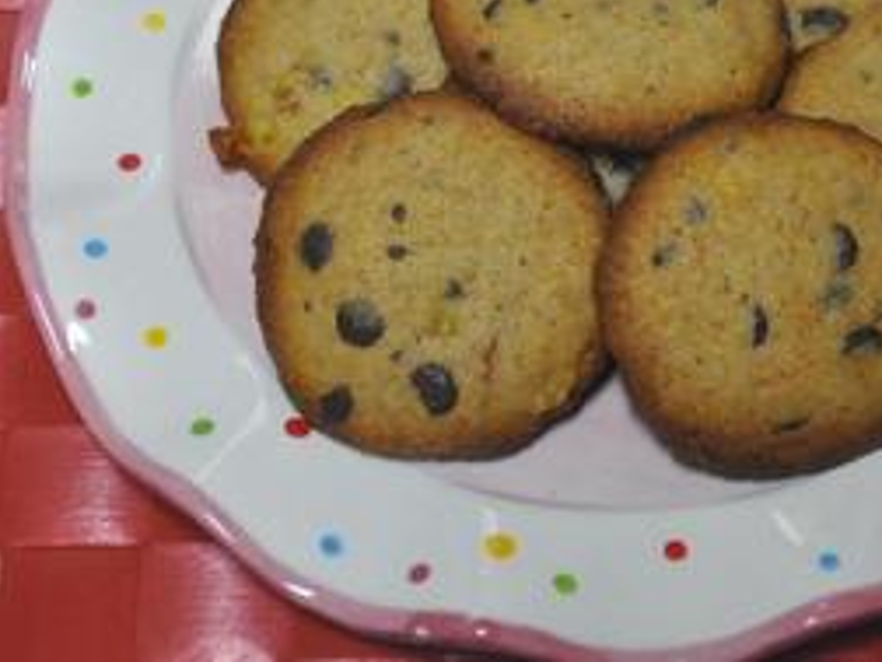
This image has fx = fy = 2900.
- distance from camera to the golden brown cookie at x=775, y=295: 516 mm
- the round cookie at x=432, y=281 depth estimate: 522 mm
- distance from camera to the stack of cookies at x=642, y=117: 531 mm
- real distance the golden brown cookie at x=775, y=295 to the stack of cookies at x=642, y=117: 43 mm
- pixel x=719, y=302 ↔ the round cookie at x=432, y=281 distance: 52 mm
